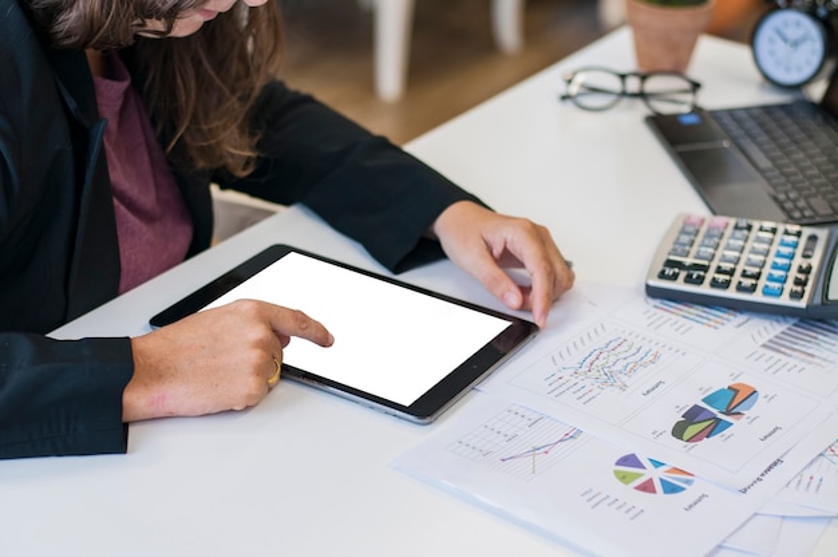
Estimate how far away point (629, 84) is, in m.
1.45
